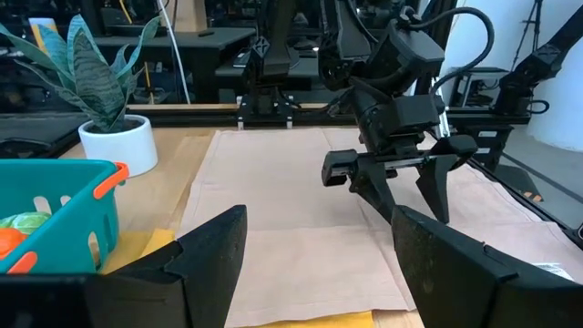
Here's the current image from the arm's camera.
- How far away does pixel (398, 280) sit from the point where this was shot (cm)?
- About 29.0cm from the camera.
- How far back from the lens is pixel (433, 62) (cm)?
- Maybe 31.8cm.
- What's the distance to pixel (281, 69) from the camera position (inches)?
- It's 23.4in away.
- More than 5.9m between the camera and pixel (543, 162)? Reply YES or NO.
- NO.
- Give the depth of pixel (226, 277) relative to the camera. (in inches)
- That's 3.2in.
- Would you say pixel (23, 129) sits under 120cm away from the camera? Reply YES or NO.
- YES.
